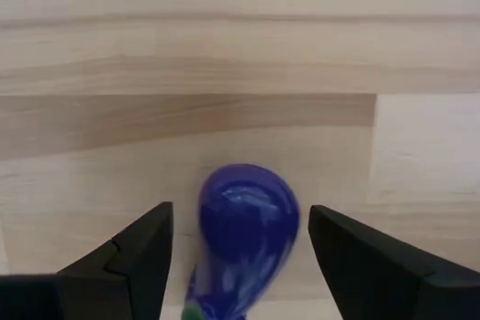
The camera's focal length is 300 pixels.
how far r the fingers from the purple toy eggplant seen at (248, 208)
I'd put it at 0.013 metres.
